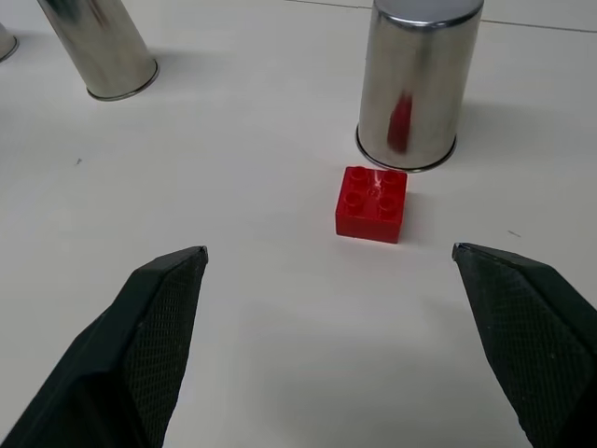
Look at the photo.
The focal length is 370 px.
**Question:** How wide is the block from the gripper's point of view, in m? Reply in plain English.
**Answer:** Just about 0.032 m.

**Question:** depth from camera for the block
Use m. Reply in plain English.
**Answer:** I'd estimate 0.180 m.

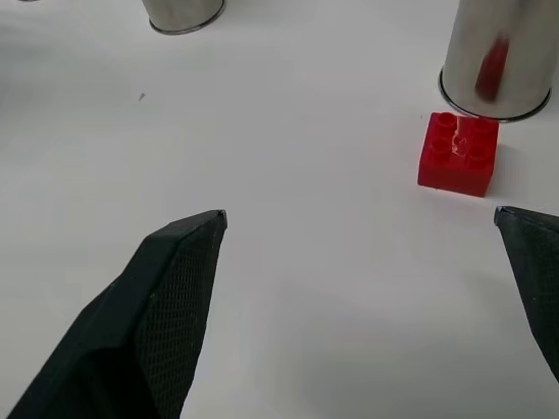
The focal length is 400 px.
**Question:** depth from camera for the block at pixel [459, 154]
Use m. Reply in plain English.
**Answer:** I'd estimate 0.181 m.

